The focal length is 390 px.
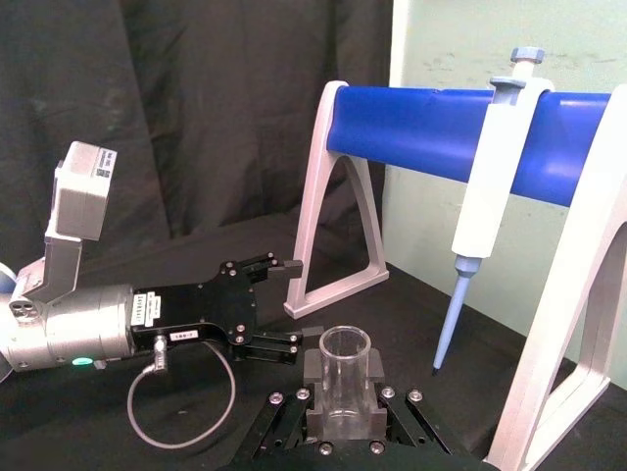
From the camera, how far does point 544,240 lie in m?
0.701

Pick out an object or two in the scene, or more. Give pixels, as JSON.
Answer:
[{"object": "test tube", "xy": [344, 359]}]

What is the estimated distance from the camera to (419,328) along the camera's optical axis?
478 millimetres

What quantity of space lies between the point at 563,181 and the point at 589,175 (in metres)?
0.018

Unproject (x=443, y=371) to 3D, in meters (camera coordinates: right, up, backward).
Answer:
(0.140, -0.145, -0.412)

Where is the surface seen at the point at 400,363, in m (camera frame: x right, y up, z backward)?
(0.096, -0.140, -0.424)

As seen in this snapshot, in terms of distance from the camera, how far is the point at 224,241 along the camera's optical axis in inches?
28.70

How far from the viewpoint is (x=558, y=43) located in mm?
593

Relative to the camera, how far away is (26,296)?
249 millimetres

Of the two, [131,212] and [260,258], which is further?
[131,212]

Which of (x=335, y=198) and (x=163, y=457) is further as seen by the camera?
(x=335, y=198)

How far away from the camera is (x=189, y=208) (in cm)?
74.6

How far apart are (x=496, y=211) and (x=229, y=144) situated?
1.883ft

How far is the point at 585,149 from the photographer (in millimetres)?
234

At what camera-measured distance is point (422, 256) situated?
998 millimetres

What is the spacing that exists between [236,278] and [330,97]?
226mm

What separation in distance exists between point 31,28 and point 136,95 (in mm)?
150

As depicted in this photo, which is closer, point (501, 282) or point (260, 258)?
point (260, 258)
